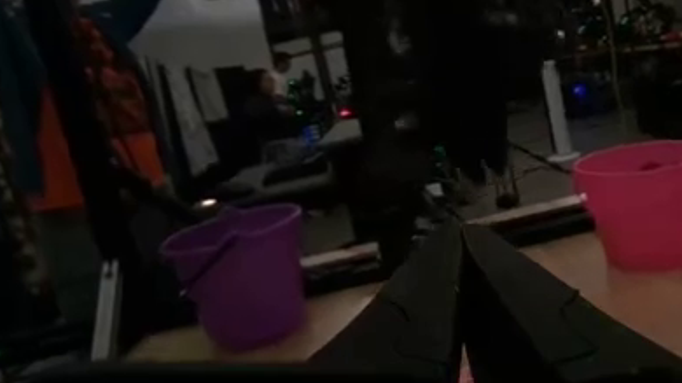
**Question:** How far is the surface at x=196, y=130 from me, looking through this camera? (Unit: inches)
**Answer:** I'd say 221.5 in.

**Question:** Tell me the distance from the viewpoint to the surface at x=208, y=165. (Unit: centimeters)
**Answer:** The surface at x=208, y=165 sits about 558.7 cm away.

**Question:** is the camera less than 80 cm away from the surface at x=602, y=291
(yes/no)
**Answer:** Yes.

